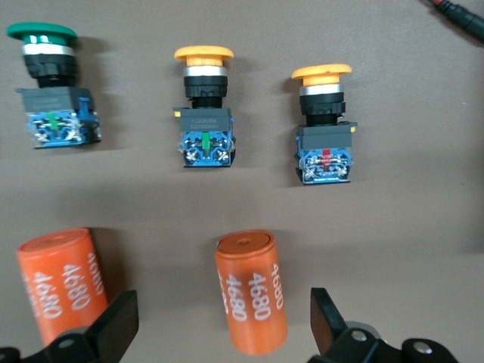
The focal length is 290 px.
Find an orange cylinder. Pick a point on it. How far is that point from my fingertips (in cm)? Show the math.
Where the fingertips would meet: pixel (226, 295), depth ~ 16.4 cm
Orange cylinder: pixel (252, 293), depth ~ 20.0 cm
Ahead = object depth - fingertip depth = 20.0 - 16.4 = 3.6 cm
Right of the fingertips ~ 1.6 cm
Down from the fingertips ~ 1.2 cm
Total distance = sqrt(ahead**2 + right**2 + down**2) = sqrt(3.6**2 + 1.6**2 + 1.2**2) = 4.1 cm
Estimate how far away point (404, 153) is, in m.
0.222
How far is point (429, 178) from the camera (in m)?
0.225
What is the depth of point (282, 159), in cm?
22.5
